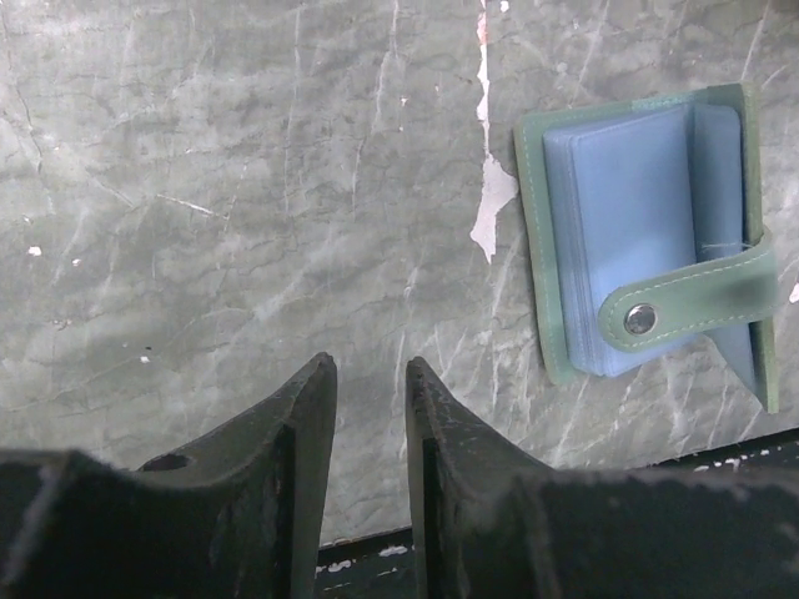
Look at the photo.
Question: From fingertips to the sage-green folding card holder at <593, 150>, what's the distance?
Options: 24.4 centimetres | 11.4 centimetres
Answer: 11.4 centimetres

